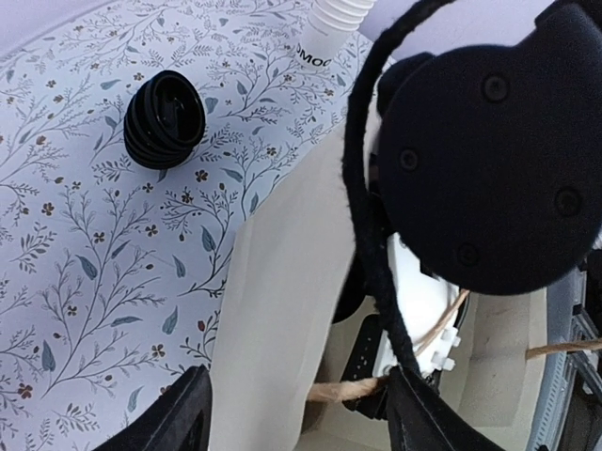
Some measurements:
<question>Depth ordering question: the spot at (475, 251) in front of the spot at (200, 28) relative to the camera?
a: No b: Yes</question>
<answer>b: Yes</answer>
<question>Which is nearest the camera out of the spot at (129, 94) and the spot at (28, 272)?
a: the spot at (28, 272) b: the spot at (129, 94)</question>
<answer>a: the spot at (28, 272)</answer>
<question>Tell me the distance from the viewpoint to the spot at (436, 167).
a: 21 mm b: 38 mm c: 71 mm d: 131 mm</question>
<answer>c: 71 mm</answer>
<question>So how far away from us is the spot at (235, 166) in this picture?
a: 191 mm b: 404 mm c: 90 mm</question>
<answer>b: 404 mm</answer>
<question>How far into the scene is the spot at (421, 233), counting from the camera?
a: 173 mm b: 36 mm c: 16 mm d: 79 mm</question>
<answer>d: 79 mm</answer>
